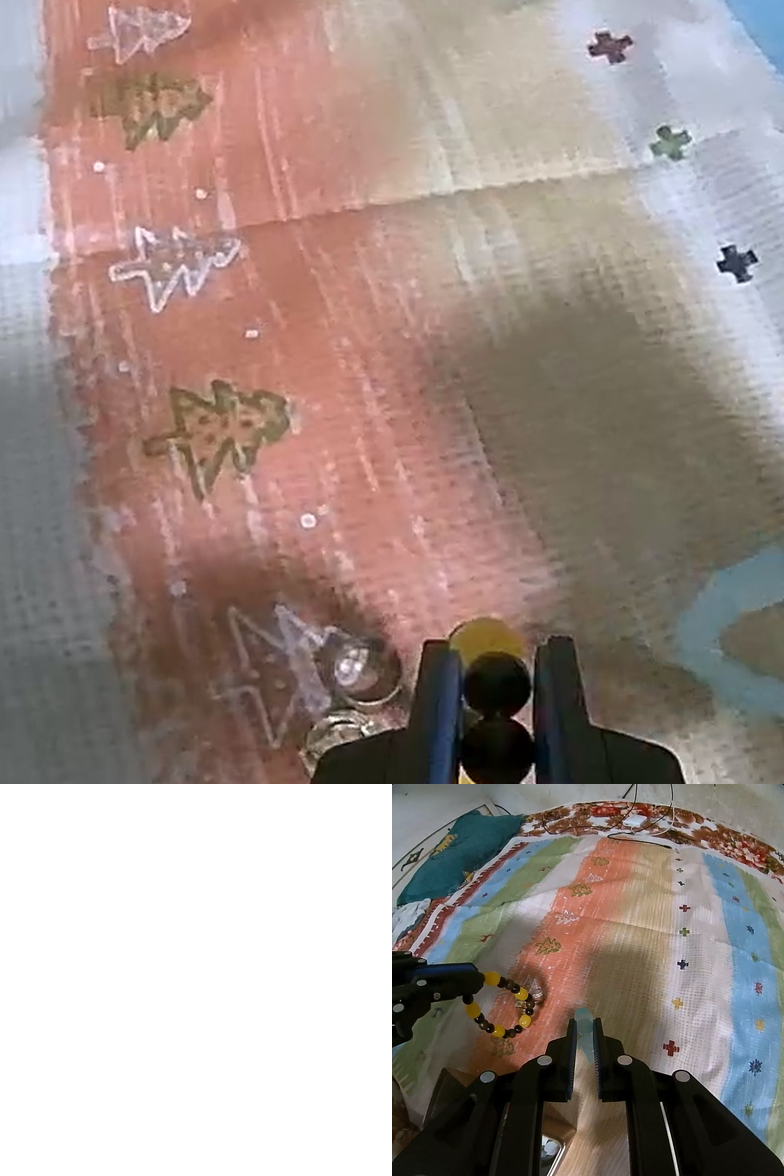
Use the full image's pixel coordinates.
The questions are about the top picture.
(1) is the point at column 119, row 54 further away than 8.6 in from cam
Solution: Yes.
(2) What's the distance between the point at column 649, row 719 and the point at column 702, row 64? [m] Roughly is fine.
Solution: Just about 0.28 m.
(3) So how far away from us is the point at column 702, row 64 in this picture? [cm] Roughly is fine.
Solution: Roughly 36 cm.
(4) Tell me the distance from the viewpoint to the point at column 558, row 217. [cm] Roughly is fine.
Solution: 32 cm from the camera.
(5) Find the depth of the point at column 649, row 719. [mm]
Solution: About 226 mm.
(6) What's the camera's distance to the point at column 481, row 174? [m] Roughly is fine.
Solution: 0.32 m or so.
